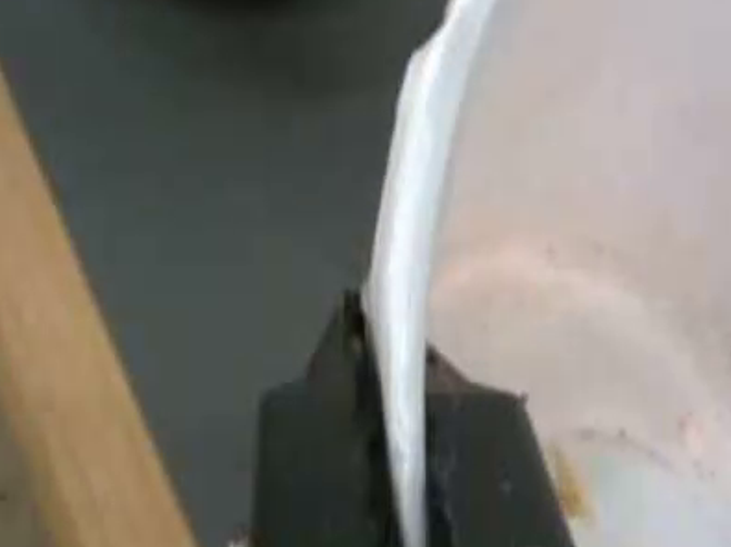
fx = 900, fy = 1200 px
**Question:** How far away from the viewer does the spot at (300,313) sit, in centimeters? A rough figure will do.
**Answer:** 36 cm

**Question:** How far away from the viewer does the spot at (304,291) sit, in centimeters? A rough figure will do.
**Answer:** 37 cm

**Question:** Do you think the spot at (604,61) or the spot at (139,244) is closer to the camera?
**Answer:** the spot at (604,61)

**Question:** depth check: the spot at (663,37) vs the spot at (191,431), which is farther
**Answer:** the spot at (191,431)

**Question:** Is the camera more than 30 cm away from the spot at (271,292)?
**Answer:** yes

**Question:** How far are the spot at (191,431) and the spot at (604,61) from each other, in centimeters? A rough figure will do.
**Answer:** 18 cm

